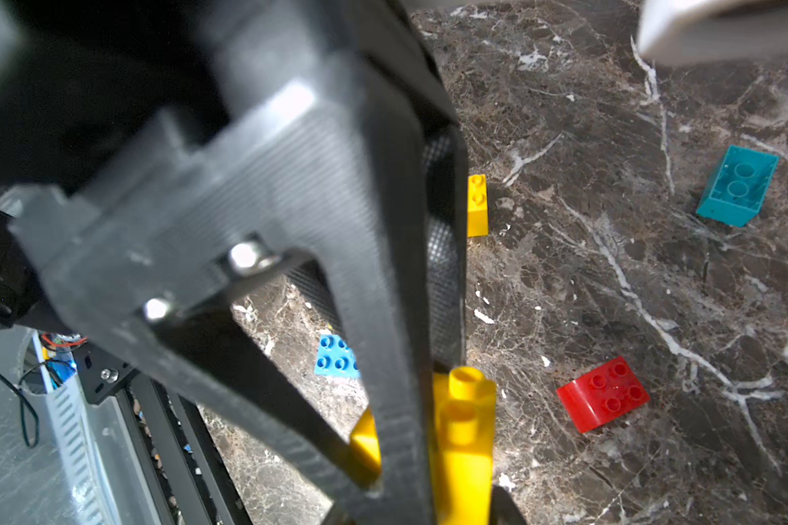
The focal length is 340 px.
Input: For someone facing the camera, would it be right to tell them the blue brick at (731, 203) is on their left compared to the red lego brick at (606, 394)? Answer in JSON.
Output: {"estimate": "yes"}
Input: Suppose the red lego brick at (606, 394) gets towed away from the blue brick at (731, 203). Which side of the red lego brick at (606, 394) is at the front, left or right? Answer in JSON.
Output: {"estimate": "left"}
